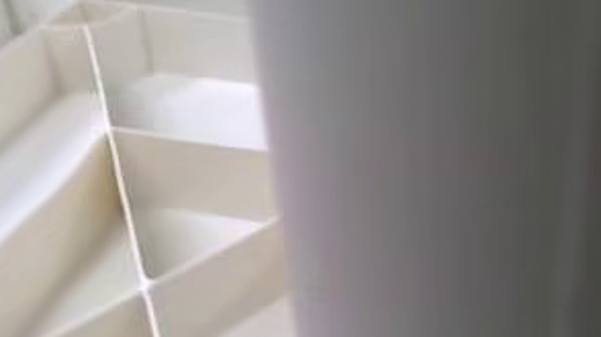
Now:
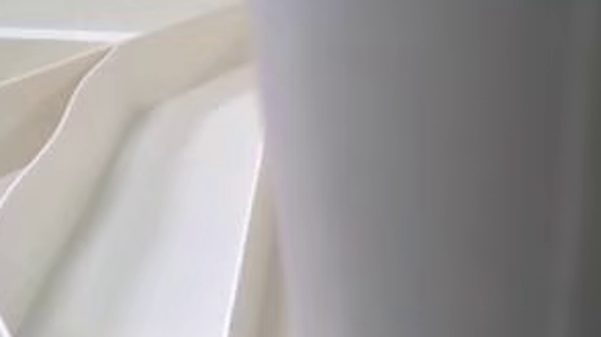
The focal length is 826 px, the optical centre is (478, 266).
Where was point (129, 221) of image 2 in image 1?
out of view
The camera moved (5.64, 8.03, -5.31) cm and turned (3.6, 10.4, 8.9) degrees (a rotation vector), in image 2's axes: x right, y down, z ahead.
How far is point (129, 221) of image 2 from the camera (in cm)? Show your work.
In image 1: out of view, so can't triangulate
Depth ≈ 27.5 cm
